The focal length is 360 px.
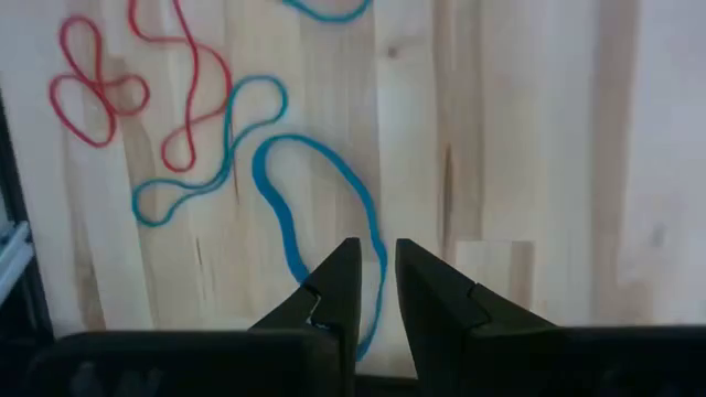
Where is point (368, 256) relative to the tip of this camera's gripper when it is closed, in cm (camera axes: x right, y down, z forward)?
(0.1, 1.9, 11.4)

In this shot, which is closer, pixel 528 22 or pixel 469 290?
pixel 469 290

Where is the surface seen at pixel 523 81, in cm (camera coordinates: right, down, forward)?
(9.1, -6.1, 18.9)

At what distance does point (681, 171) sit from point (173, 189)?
0.295 metres

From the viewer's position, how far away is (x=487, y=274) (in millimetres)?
211

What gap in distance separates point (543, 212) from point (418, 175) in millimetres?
71

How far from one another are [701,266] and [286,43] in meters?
0.256

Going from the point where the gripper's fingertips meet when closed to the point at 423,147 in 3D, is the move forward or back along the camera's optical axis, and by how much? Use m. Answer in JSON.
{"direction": "forward", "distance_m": 0.096}

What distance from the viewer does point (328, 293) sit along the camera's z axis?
7.1 cm

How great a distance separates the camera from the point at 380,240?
22.0 centimetres

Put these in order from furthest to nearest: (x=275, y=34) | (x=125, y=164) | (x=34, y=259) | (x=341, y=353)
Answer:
1. (x=34, y=259)
2. (x=125, y=164)
3. (x=275, y=34)
4. (x=341, y=353)

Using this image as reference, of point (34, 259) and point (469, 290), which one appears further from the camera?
point (34, 259)

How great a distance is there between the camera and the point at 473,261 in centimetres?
21.1

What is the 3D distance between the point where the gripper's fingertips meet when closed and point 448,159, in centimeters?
11.2

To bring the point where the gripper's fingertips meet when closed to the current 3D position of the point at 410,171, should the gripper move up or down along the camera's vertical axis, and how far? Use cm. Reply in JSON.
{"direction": "up", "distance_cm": 3.3}

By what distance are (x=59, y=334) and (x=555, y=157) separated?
0.383 meters

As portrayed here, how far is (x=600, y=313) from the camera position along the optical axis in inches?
7.92

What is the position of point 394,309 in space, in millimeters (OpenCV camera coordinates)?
(27, 71, 226)

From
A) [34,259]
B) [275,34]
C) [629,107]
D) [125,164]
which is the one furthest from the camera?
[34,259]

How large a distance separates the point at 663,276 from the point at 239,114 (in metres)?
0.258

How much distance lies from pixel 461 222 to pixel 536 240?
0.139 ft

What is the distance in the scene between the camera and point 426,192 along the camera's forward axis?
0.688 feet

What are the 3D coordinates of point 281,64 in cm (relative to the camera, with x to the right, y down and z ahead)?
(-4.1, -7.8, 21.3)

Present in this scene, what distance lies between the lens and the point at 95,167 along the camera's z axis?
252mm

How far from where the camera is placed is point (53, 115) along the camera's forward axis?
0.825 feet

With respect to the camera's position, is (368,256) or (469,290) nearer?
(469,290)

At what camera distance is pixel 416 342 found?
0.289 ft
